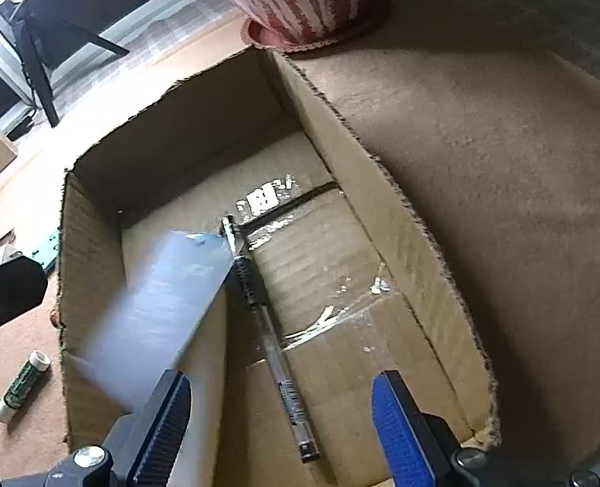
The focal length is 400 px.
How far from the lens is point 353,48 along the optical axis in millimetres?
321

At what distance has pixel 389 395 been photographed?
10.1 centimetres

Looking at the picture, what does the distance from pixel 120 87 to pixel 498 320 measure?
1.534 feet

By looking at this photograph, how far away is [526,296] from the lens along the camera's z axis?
0.179m

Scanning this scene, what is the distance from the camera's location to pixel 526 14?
29.1 centimetres

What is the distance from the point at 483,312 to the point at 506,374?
0.033 m

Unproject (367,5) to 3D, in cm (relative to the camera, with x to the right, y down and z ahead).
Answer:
(6.3, -21.7, 31.9)

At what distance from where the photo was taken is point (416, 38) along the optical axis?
1.002ft

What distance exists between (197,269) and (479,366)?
0.480ft

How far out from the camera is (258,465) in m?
0.173

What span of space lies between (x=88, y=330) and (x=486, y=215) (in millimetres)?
229

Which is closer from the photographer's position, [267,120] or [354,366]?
[354,366]

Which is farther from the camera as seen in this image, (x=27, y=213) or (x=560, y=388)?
(x=27, y=213)

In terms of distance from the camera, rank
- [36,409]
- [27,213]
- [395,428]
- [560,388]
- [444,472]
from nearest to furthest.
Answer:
[444,472] → [395,428] → [560,388] → [36,409] → [27,213]

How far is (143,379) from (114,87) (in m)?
0.409

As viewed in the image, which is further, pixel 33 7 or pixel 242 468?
pixel 33 7

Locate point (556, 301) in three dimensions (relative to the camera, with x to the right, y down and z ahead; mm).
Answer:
(129, 26, 173)

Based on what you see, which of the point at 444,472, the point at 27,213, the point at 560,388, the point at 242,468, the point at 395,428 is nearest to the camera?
the point at 444,472

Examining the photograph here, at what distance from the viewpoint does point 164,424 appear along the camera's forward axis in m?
0.087

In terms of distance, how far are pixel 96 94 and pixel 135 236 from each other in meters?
0.308

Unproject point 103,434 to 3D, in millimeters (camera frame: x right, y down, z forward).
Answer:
(-95, 92, 164)

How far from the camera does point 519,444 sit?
0.146 meters

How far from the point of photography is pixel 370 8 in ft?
1.063
